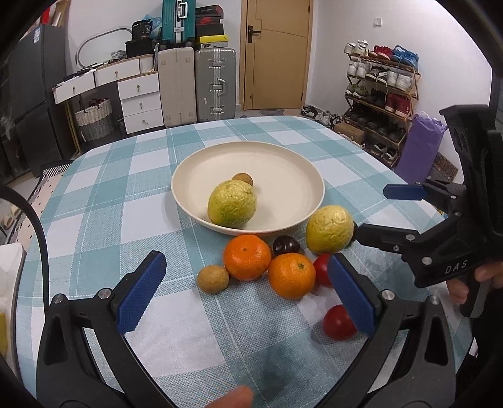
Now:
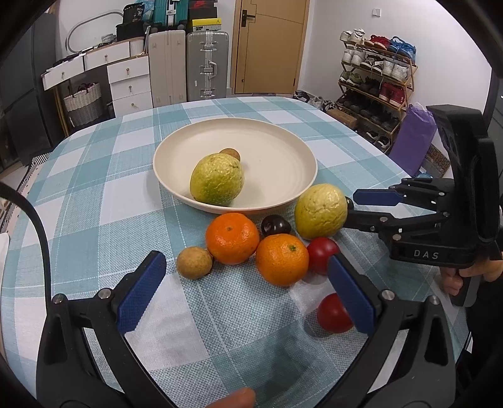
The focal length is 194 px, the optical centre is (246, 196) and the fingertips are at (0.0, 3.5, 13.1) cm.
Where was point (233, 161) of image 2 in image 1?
[247, 187]
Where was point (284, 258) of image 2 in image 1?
[293, 274]
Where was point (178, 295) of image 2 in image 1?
[197, 307]
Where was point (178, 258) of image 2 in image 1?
[198, 276]
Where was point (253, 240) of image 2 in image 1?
[265, 259]
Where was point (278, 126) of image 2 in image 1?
[287, 149]
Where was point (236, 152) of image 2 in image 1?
[248, 176]
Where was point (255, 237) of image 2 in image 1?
[268, 256]
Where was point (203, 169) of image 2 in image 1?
[219, 195]
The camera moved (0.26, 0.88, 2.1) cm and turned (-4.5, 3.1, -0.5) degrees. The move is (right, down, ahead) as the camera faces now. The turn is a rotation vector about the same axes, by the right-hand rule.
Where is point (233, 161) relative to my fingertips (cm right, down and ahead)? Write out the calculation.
Same point in image 1: (247, 187)
Lens distortion: small
With the camera's turn undone = (247, 187) rotated by (4.5, -3.1, 0.5) degrees = (237, 172)
Parallax in y = 172 - 161 = 11 px
Pixels from centre = 172 - 196 = -24 px
Depth = (focal length * move down - pixels from centre * move ahead) / parallax = (194 * 0.88 - (-24) * 2.1) / 11 = (170.72 - (-50.4)) / 11 = 221.12 / 11 = 20.1 cm
Right of the camera = (x - centre x) * depth / focal length = (233 - 246) * 20.1 / 194 = -1.3 cm
Down from the camera = (y - centre y) * depth / focal length = (161 - 196) * 20.1 / 194 = -3.6 cm
Offset = (right, down, depth) - fingertips = (-1.3, -3.6, 20.1) - (0.0, 3.5, 13.1) = (-1.3, -7.1, 7.0) cm
Between the fingers? no
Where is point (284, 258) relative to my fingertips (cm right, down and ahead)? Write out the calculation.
Same point in image 1: (293, 274)
Lens distortion: small
With the camera's turn undone = (293, 274) rotated by (4.5, -3.1, 0.5) degrees = (280, 256)
Parallax in x = 280 - 284 = -4 px, too small to triangulate
Depth by eye ~ 14.7 cm
Right of the camera ~ 3.0 cm
Down from the camera ~ 4.9 cm
Offset = (right, down, depth) - fingertips = (3.0, 4.9, 14.7) - (0.0, 3.5, 13.1) = (3.0, 1.4, 1.6) cm
Between the fingers? maybe
